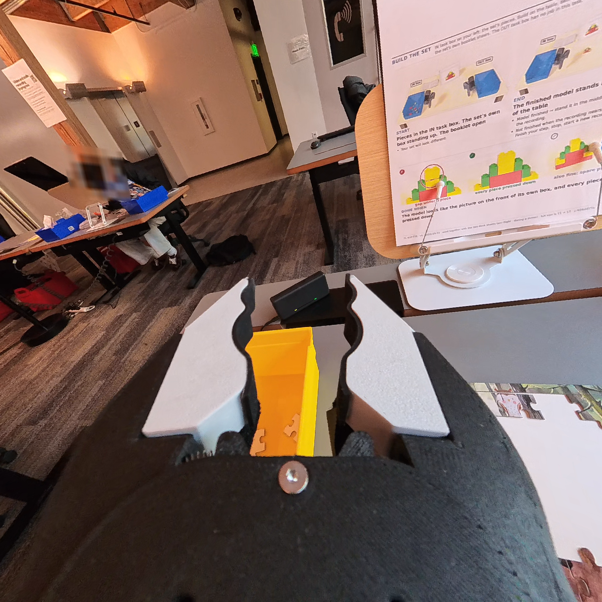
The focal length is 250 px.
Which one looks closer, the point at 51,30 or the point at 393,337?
the point at 393,337

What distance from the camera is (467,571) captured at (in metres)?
0.039

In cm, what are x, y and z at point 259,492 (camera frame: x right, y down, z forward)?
(-0.8, 3.6, 4.8)

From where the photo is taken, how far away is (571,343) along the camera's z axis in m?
0.350

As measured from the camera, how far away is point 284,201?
11.448 ft

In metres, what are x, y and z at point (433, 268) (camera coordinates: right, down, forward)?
(0.278, -0.068, 0.532)

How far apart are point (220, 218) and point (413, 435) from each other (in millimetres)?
4047

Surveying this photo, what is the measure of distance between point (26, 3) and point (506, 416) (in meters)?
7.503

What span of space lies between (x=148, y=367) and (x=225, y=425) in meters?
0.032

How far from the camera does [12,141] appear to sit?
174.96 inches

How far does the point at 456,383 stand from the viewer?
0.073 m

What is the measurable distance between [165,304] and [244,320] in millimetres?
2444

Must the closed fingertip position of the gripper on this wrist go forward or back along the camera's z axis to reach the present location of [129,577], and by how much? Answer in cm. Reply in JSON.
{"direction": "back", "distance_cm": 11.4}

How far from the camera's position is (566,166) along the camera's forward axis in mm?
313

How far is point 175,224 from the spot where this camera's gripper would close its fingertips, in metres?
2.413

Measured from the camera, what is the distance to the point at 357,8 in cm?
294.1

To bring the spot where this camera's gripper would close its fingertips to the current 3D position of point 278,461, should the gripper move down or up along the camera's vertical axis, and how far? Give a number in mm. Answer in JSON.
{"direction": "down", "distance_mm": 48}

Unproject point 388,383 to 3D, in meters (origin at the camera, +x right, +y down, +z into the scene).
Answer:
(0.025, 0.024, 0.073)

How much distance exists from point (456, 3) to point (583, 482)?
0.531 metres

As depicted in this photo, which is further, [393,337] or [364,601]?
[393,337]

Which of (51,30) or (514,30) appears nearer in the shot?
(514,30)

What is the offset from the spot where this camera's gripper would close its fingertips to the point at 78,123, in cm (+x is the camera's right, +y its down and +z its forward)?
(-224.1, -177.5, 239.2)

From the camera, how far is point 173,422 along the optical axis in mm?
64

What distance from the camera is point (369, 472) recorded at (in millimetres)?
51

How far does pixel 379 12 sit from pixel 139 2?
7949 millimetres

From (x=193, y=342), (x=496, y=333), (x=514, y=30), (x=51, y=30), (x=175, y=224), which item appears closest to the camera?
(x=193, y=342)

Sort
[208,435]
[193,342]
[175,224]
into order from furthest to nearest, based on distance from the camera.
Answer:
[175,224] → [193,342] → [208,435]
